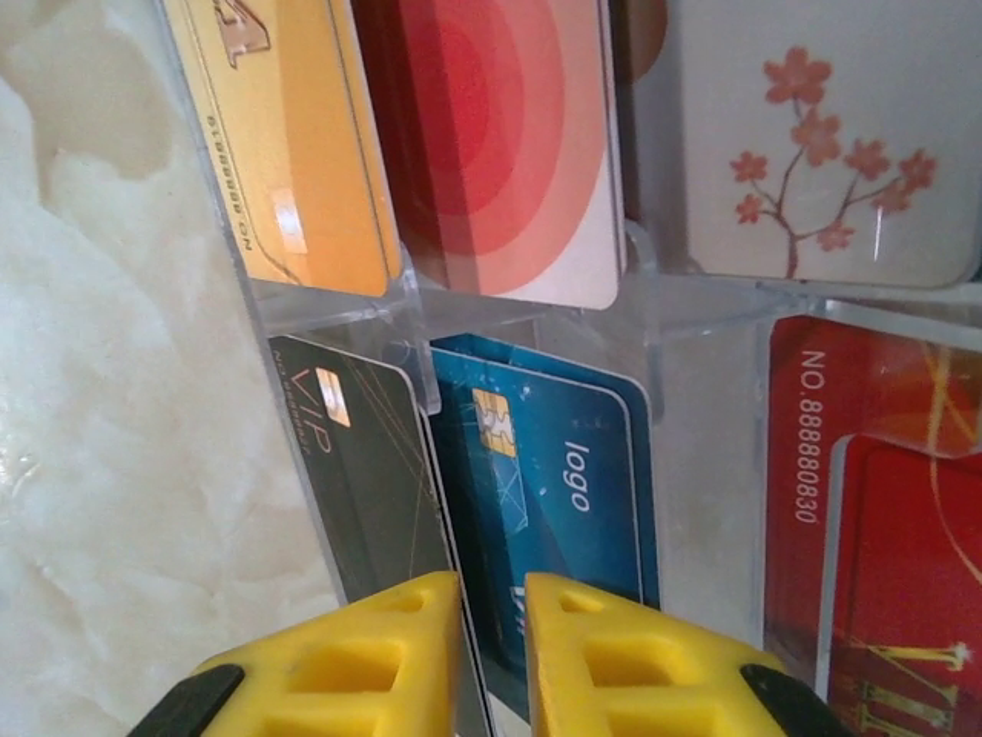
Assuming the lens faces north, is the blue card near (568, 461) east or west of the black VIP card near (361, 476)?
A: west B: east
B

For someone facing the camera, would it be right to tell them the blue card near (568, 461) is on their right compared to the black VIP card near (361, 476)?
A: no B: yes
A

